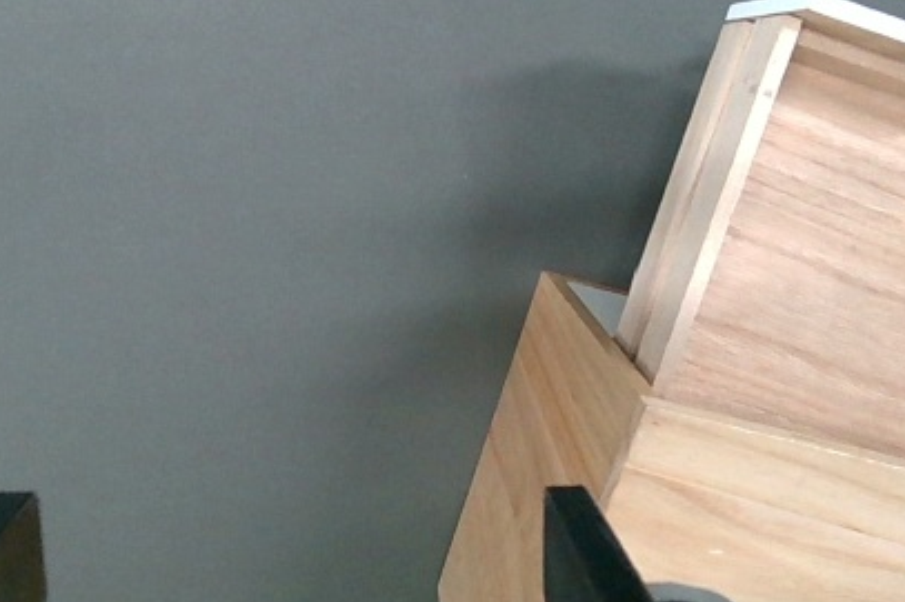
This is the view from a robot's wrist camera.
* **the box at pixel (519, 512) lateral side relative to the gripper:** right
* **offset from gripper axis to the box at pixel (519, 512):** 108 millimetres to the right and 138 millimetres down
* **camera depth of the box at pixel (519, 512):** 504 millimetres
